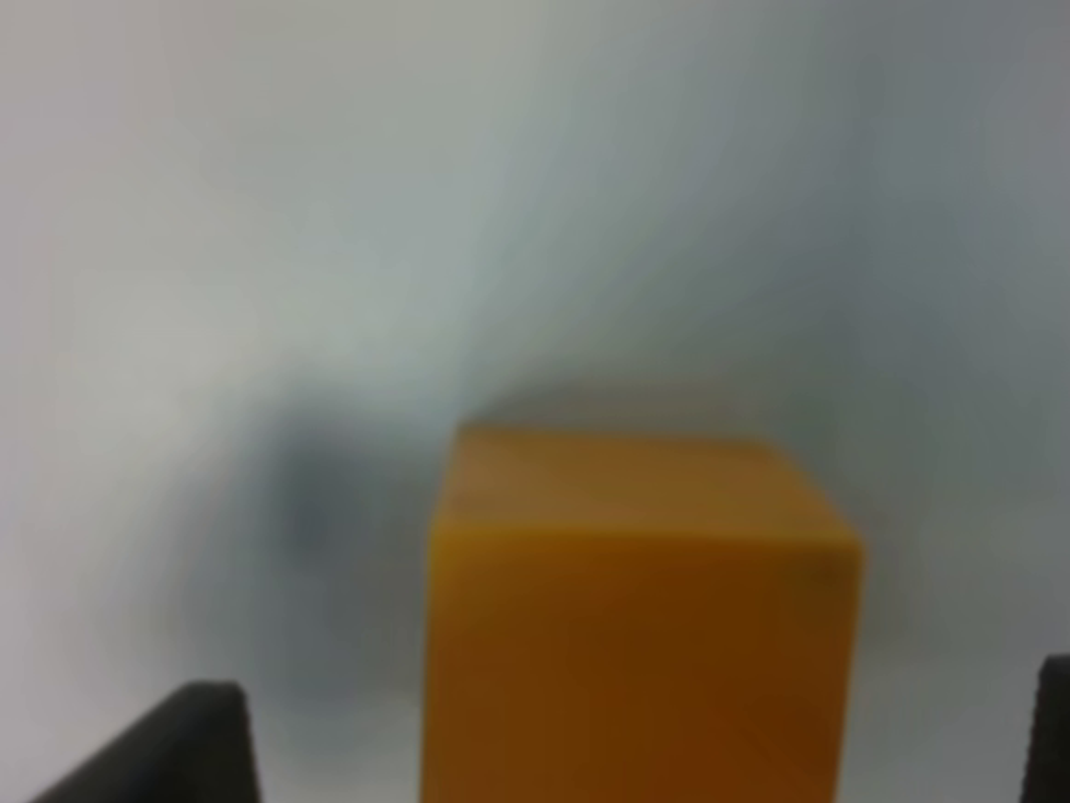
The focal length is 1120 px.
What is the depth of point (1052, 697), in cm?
10.6
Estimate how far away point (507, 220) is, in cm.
13.9
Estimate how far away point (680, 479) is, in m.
0.125
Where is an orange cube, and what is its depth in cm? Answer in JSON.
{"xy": [645, 599], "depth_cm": 10.4}
